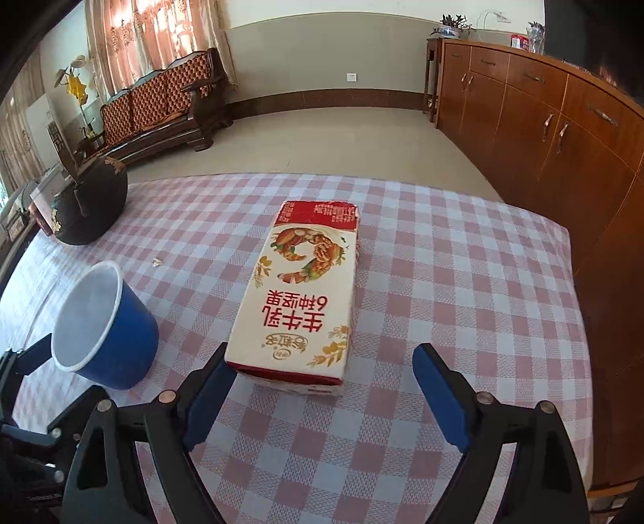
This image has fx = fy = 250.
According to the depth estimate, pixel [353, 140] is 4.5 feet from the camera.
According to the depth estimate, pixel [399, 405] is 0.4 feet from the camera.
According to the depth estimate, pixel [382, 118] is 5.4 feet from the camera.
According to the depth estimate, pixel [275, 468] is 0.3 feet from the camera.
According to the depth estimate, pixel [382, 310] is 0.5 feet from the camera.
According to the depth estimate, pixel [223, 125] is 6.0 feet from the camera.
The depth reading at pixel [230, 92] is 5.7 feet.
